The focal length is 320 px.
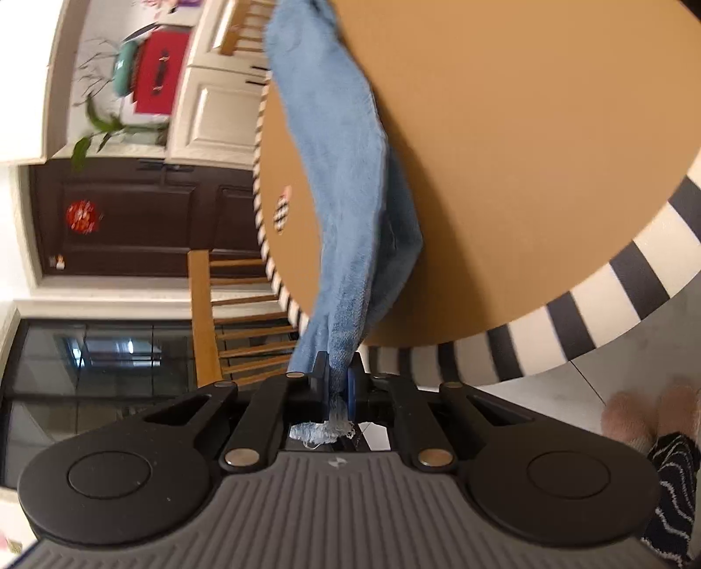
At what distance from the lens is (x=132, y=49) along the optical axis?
86.6 centimetres

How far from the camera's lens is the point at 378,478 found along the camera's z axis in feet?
0.183

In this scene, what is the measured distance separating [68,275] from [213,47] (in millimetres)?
1868

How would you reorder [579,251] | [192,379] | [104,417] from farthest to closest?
[192,379] → [104,417] → [579,251]

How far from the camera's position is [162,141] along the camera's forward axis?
1282 millimetres

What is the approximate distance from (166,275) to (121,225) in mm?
521

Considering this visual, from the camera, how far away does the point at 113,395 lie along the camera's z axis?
1549mm

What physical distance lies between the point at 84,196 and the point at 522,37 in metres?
2.216

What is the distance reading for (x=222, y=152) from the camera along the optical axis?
1.313 metres

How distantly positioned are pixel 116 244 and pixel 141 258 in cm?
21.0

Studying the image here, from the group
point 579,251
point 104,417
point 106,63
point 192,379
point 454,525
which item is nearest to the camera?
point 454,525

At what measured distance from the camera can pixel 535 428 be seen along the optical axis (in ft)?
0.207

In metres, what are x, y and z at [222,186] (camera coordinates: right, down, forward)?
(-0.735, -0.642, 1.875)

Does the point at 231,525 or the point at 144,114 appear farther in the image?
the point at 144,114

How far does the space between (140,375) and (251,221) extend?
126.4cm

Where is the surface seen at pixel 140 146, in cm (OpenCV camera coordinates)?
(-97.8, -69.8, 127.2)

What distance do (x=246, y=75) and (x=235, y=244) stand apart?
1272 millimetres

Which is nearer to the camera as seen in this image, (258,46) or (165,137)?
(258,46)

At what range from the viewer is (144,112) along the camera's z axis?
1.070 metres

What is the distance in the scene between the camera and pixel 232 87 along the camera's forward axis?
113.5 cm

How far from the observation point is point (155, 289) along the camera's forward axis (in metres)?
2.019

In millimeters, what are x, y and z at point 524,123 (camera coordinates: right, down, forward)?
(119, -107, 167)

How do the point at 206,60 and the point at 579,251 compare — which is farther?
the point at 206,60
